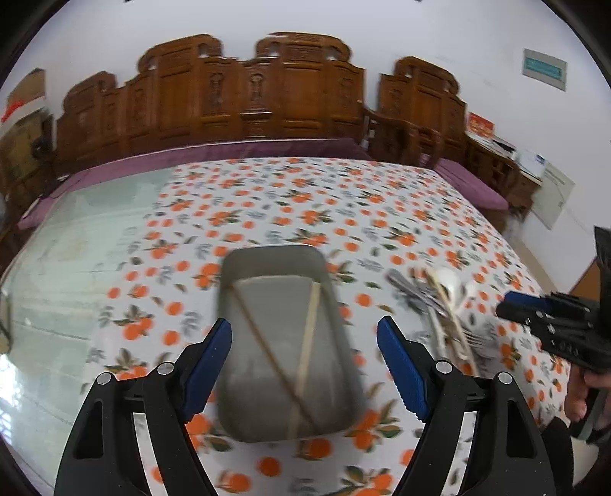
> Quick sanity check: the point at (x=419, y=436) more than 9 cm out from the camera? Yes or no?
Yes
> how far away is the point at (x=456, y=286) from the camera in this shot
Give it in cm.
About 30.4 cm from the camera.
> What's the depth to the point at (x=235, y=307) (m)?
Somewhere near 0.271 m.
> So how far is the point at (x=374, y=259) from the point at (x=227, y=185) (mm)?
About 357 mm.
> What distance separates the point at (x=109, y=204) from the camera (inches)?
17.0 in, roughly.
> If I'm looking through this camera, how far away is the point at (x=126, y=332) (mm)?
Approximately 225 mm.
